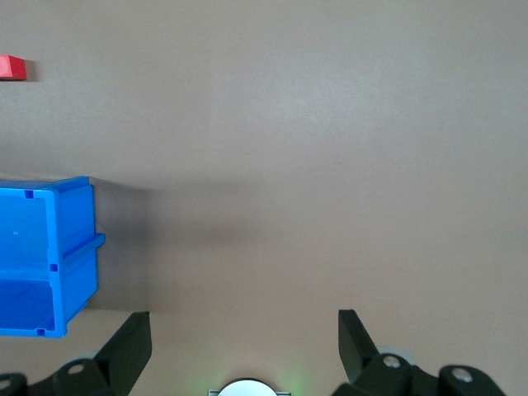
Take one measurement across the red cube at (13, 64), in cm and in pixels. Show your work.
True size ≈ 3.9 cm
Edge pixels: (13, 56), (13, 79)
Apparent size = 79 - 56 = 23 px
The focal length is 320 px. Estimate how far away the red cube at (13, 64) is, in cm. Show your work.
Distance = focal length · true size / apparent size = 320 · 3.9 / 23 = 54.3 cm
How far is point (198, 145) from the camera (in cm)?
60.5
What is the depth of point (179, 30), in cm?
56.5
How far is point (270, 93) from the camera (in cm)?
58.7
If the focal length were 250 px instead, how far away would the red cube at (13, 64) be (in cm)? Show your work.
Distance = focal length · true size / apparent size = 250 · 3.9 / 23 = 42.4 cm
